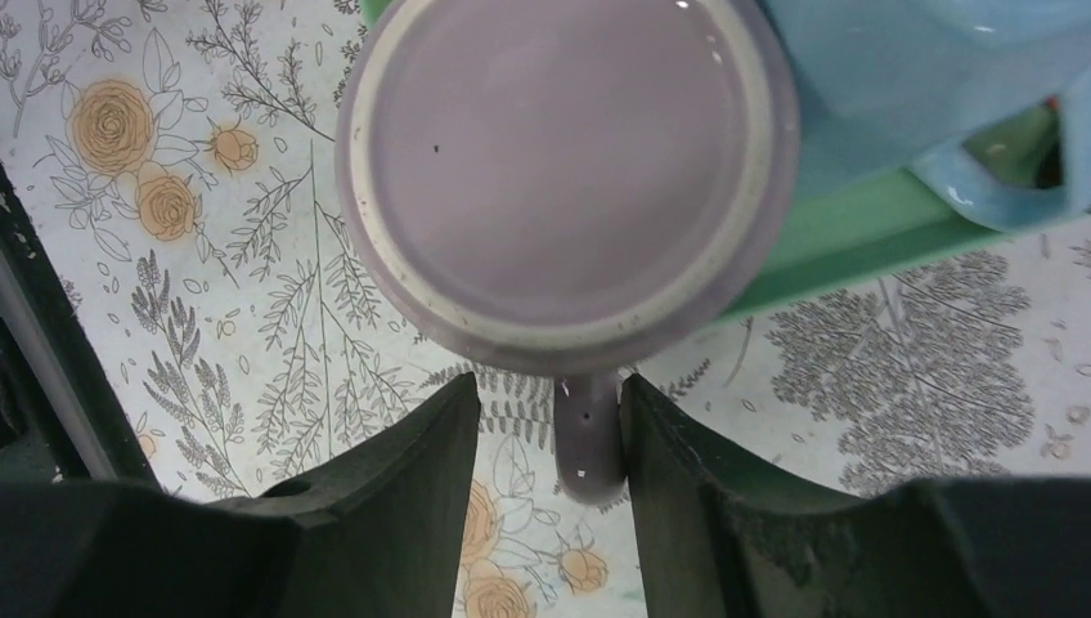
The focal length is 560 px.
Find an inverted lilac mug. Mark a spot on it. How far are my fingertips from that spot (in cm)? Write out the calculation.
Where the fingertips would meet: pixel (547, 384), depth ≈ 14.9 cm
Inverted lilac mug: pixel (566, 166), depth ≈ 11.9 cm
Ahead = object depth - fingertip depth = 11.9 - 14.9 = -3.0 cm
Right of the fingertips ≈ 0.4 cm
Down from the fingertips ≈ -5.0 cm
Straight-line distance = √(ahead² + right² + down²) = √((-3.0)² + 0.4² + (-5.0)²) = 5.8 cm
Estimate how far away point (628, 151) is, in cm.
11.6
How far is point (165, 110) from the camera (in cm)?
22.8
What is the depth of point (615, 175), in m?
0.116
